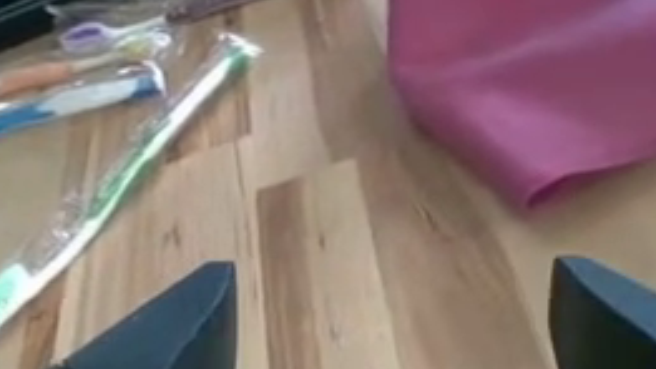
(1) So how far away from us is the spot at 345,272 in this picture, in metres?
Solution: The camera is 0.30 metres from the spot at 345,272.
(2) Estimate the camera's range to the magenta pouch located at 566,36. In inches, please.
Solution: Depth: 12 inches.
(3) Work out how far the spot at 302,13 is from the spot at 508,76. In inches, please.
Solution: About 6 inches, straight-line.
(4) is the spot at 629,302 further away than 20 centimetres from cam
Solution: No
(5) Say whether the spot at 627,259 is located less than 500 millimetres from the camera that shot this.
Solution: Yes
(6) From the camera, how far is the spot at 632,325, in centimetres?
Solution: It's roughly 8 centimetres from the lens.
